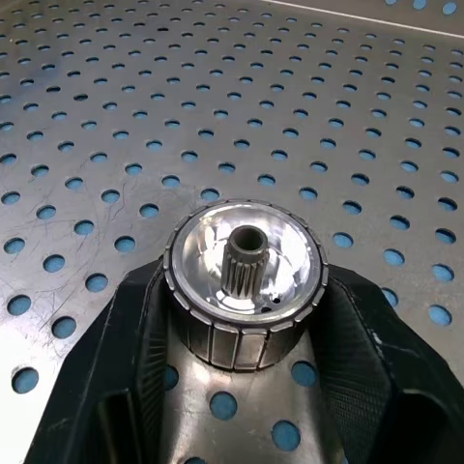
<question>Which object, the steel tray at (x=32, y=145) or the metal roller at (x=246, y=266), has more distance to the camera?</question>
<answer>The steel tray is further away.</answer>
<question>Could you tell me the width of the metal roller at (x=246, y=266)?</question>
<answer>Roughly 3.6 centimeters.</answer>
